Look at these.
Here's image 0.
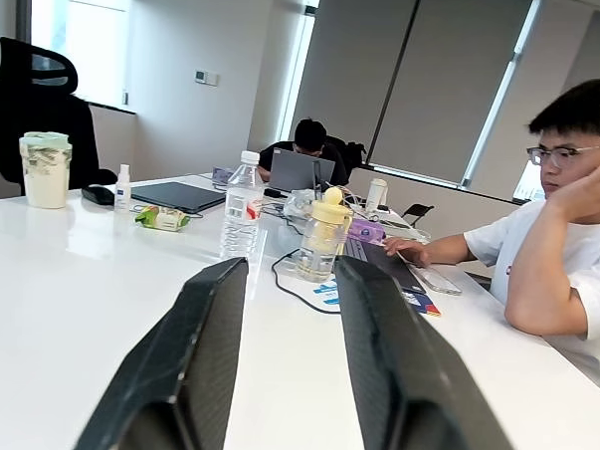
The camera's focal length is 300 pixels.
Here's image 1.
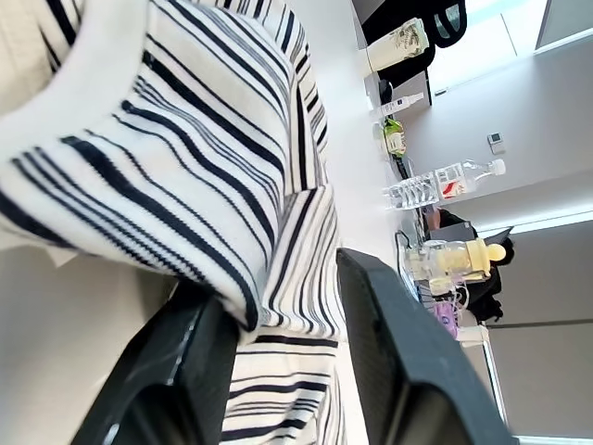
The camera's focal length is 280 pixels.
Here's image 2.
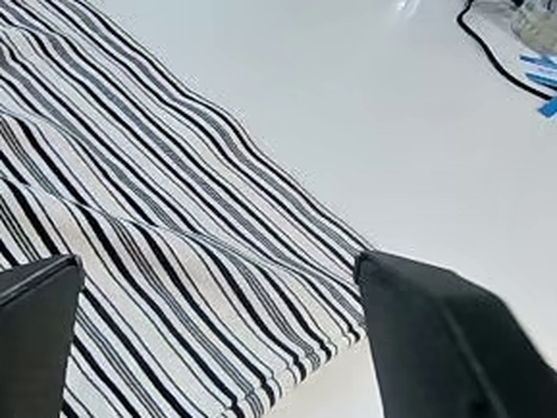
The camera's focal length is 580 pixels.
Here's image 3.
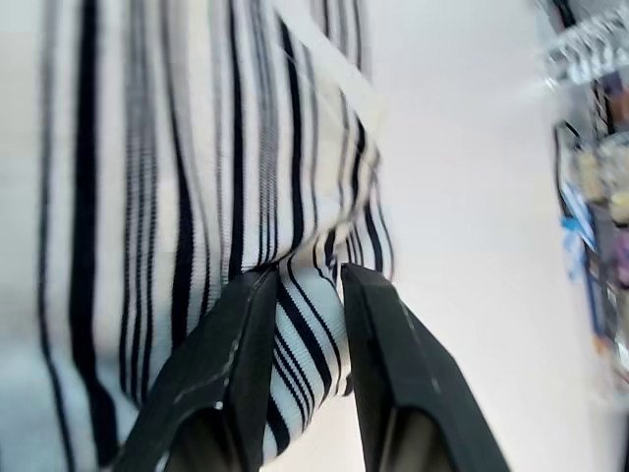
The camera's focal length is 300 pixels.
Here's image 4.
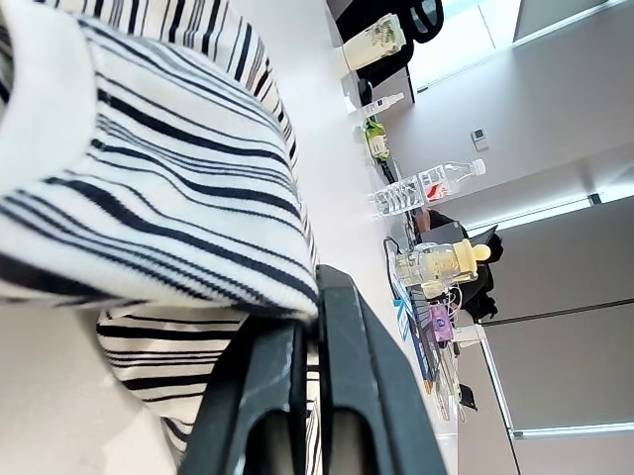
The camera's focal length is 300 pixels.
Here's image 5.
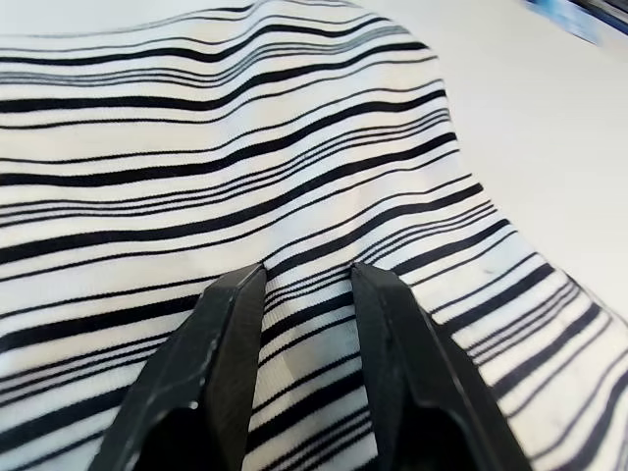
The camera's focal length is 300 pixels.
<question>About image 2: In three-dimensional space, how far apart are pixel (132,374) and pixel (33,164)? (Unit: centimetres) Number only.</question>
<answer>11.0</answer>
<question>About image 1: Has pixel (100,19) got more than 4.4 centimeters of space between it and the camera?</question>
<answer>Yes.</answer>
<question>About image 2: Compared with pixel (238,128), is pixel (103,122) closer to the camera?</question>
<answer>Yes.</answer>
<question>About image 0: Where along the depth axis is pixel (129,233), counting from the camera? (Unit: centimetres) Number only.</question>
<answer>69.3</answer>
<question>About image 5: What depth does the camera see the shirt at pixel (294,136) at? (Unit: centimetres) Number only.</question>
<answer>12.3</answer>
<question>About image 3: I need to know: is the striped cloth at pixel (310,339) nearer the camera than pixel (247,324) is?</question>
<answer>No.</answer>
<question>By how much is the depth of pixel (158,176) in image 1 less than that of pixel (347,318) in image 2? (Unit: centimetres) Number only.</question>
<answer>19.8</answer>
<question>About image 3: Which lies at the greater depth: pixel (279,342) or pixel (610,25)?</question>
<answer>pixel (610,25)</answer>
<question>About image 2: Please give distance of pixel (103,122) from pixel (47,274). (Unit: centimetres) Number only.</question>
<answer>22.5</answer>
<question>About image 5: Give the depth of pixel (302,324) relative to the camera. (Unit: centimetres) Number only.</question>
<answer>9.7</answer>
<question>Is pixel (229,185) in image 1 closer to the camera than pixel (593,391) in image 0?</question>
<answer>Yes.</answer>
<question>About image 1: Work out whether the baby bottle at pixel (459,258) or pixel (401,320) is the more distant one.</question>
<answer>baby bottle at pixel (459,258)</answer>
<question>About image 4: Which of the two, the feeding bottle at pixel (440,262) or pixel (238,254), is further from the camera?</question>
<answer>feeding bottle at pixel (440,262)</answer>
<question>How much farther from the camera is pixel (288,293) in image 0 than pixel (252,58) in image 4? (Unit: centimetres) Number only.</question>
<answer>45.6</answer>
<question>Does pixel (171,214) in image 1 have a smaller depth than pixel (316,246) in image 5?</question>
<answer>Yes.</answer>
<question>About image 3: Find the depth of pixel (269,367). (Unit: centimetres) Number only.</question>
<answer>8.3</answer>
